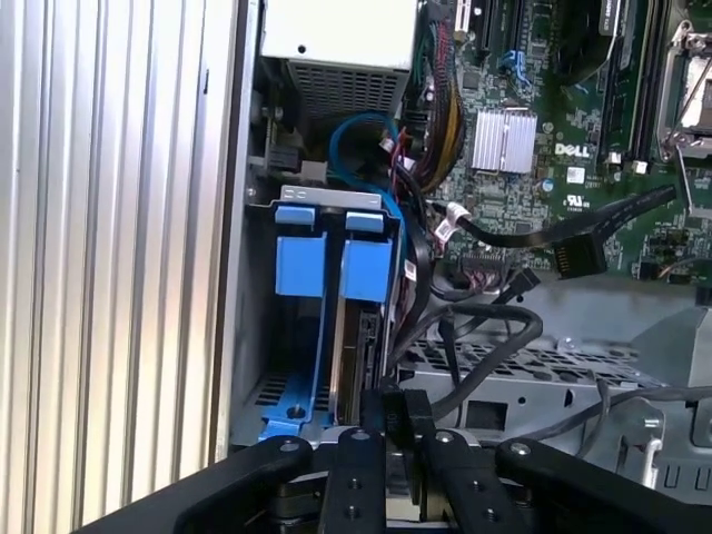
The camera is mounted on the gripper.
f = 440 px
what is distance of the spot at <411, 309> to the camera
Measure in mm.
245

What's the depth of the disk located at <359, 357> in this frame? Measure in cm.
20.3

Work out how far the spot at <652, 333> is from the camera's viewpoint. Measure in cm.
29.4

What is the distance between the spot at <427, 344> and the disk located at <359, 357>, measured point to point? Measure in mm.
125

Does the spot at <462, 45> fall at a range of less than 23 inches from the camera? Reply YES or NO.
YES

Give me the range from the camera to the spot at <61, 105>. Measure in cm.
33.6

